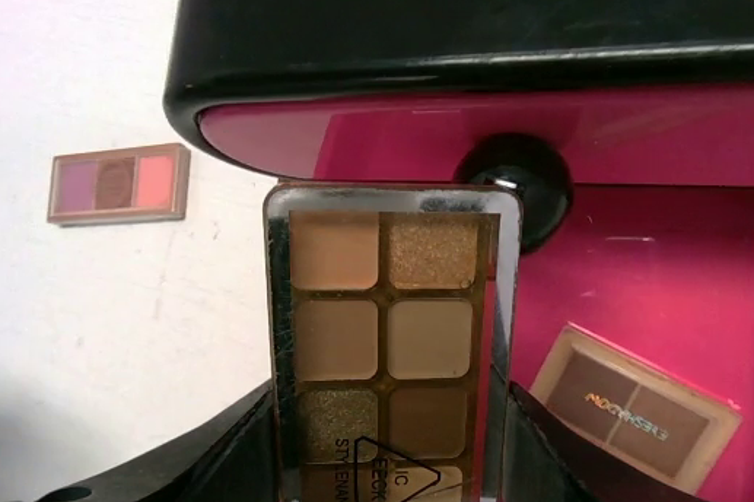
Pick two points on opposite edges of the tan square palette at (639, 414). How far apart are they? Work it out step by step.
Physical size ≈ 6.8 cm
Edges: (544, 365), (720, 456)
Size in pixels = √((720 − 544)² + (456 − 365)²) = 198 px
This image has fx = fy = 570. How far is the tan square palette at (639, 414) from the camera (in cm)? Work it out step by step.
Depth = focal length × physical size ÷ size in pixels = 570 × 6.8 ÷ 198 = 19.6 cm
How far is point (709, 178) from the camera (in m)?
0.145
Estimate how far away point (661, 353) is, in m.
0.207
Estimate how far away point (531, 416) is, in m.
0.117
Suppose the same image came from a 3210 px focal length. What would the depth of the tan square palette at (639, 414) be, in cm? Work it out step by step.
Depth = focal length × physical size ÷ size in pixels = 3210 × 6.8 ÷ 198 = 110.2 cm
